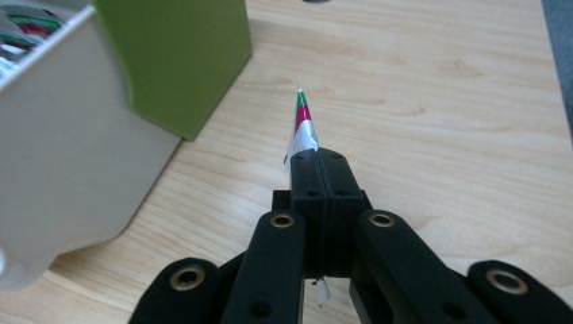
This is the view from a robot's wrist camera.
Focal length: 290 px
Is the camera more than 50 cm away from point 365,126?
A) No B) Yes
A) No
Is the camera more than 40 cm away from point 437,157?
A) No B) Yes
A) No
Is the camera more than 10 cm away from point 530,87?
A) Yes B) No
A) Yes
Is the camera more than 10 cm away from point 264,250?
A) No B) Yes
A) No
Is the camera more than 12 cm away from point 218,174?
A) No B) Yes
B) Yes
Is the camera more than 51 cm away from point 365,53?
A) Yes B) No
B) No
